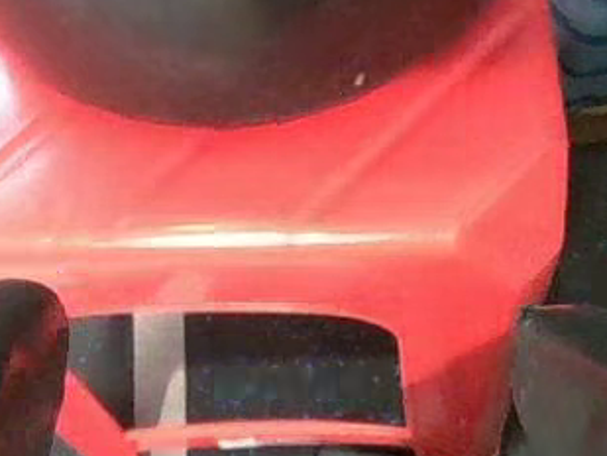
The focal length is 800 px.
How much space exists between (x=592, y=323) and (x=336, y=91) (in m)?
0.182

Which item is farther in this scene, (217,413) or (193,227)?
(217,413)

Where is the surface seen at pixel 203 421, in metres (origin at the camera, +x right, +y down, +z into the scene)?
(-0.083, 0.160, 0.645)

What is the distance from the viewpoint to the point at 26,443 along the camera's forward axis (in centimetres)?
7.8

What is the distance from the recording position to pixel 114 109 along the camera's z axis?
0.894ft

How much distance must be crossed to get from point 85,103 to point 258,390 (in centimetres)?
41.4

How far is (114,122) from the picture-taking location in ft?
0.946

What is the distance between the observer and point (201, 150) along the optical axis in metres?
0.284

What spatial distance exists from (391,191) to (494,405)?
0.152 meters

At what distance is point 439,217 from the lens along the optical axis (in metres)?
0.274

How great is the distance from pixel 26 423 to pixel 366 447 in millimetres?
555

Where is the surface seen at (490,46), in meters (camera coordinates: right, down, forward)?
(0.066, -0.065, 0.294)

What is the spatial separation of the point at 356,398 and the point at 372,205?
1.311 feet

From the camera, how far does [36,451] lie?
0.083 m

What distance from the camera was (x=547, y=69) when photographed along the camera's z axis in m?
0.293

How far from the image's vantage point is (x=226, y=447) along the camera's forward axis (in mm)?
644

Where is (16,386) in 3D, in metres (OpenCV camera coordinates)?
(-0.028, 0.015, 0.074)

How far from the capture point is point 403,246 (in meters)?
0.274

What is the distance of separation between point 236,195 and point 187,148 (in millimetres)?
26
